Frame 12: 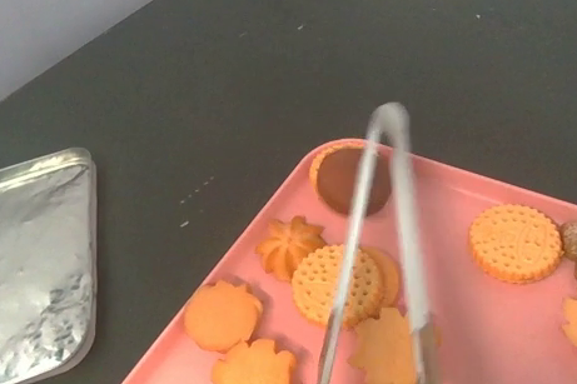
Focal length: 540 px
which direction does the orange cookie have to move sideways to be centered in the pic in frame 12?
left
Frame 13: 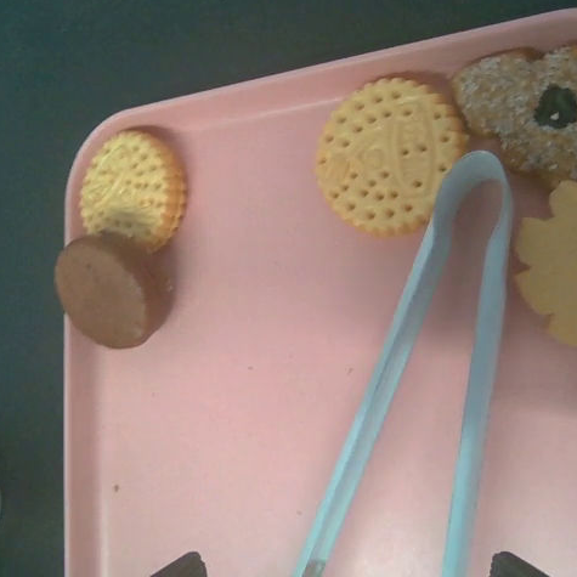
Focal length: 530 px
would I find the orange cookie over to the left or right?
right
